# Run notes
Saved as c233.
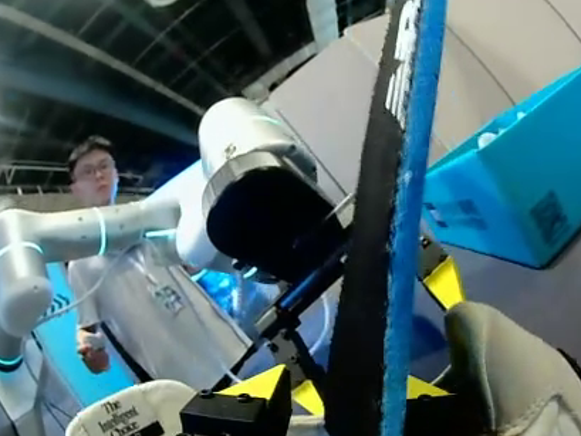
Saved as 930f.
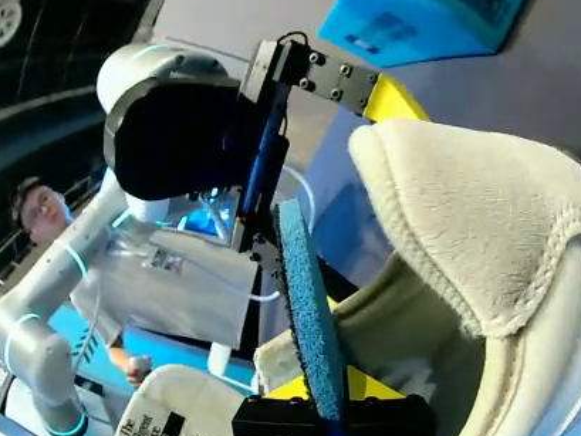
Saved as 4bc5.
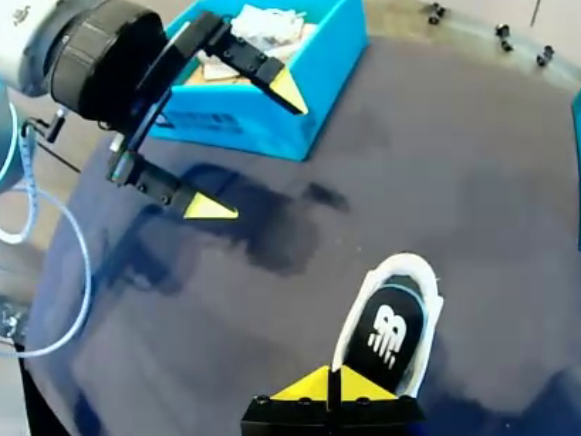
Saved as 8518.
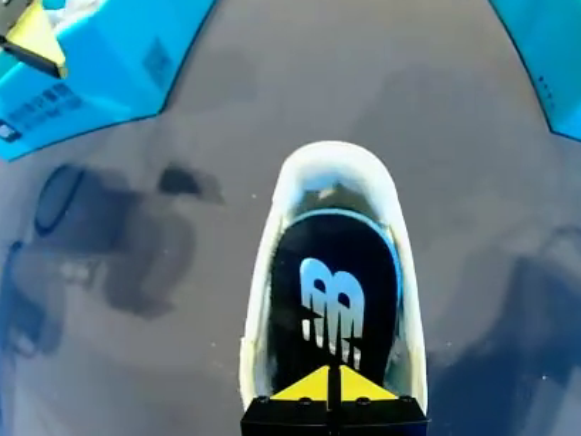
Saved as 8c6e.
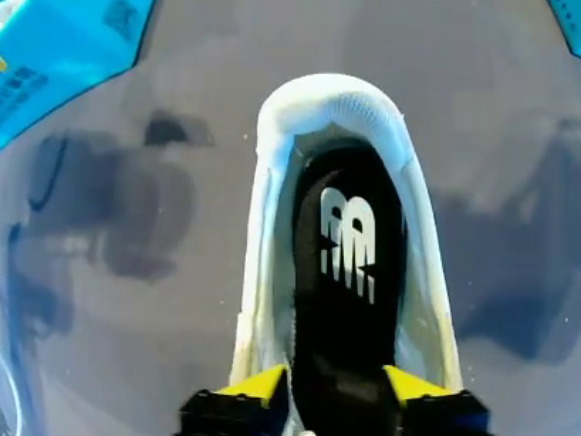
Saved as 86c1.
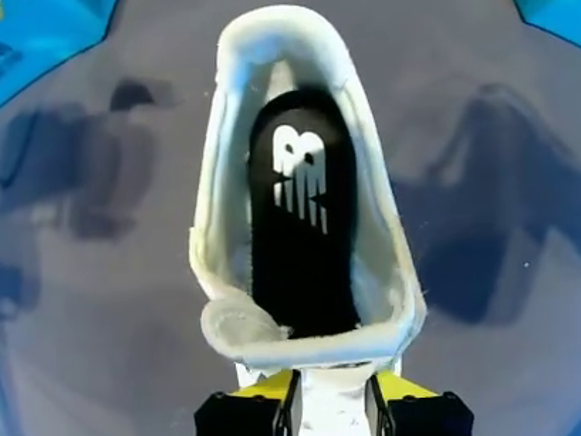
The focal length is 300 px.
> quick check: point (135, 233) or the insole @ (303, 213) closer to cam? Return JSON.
{"answer": "insole @ (303, 213)"}
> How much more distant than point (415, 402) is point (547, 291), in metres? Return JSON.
{"answer_m": 0.11}
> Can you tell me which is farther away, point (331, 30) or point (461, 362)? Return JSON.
{"answer": "point (461, 362)"}
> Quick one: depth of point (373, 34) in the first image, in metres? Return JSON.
{"answer_m": 1.64}
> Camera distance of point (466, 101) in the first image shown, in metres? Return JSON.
{"answer_m": 1.59}
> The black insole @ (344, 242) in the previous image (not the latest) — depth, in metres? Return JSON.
{"answer_m": 0.15}
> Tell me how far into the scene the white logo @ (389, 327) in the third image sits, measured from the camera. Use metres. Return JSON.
{"answer_m": 0.23}
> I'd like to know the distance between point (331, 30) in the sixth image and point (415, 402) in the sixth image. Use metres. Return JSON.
{"answer_m": 0.12}
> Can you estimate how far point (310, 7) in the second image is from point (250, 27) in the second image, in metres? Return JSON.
{"answer_m": 0.35}
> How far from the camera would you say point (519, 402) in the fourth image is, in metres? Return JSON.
{"answer_m": 0.15}
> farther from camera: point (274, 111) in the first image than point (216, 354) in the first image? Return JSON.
{"answer": true}
